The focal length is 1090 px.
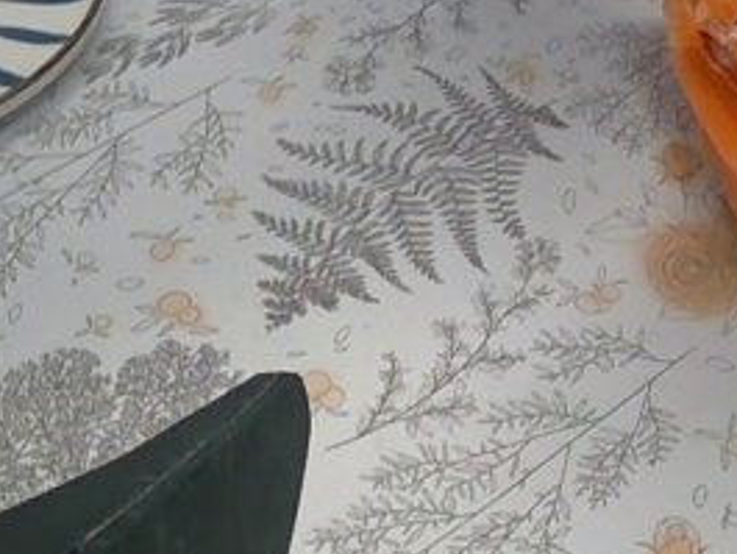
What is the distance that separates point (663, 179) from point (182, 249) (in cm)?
19.2

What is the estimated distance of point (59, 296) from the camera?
40.2 cm

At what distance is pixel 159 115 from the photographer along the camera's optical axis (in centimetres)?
45.3

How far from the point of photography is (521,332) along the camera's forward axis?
396 mm

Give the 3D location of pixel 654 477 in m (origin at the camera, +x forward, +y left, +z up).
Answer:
(0.362, -0.098, -0.068)

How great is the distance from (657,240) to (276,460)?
0.31 metres

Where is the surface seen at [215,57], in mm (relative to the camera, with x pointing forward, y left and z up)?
(473, 62, 92)

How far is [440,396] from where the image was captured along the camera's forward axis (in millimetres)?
380

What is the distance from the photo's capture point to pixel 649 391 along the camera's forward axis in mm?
383

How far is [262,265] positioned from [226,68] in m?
0.10

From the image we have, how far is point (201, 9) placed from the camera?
0.49m

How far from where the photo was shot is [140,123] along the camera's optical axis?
451 millimetres

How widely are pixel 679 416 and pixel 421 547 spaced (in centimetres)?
10.3

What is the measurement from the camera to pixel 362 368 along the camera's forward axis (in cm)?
38.6

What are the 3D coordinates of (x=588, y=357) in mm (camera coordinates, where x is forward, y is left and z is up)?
(390, -80, -29)

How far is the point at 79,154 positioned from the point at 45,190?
0.02 metres

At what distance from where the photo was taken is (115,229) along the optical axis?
0.42 metres

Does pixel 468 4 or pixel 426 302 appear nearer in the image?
pixel 426 302

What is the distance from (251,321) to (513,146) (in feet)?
0.43
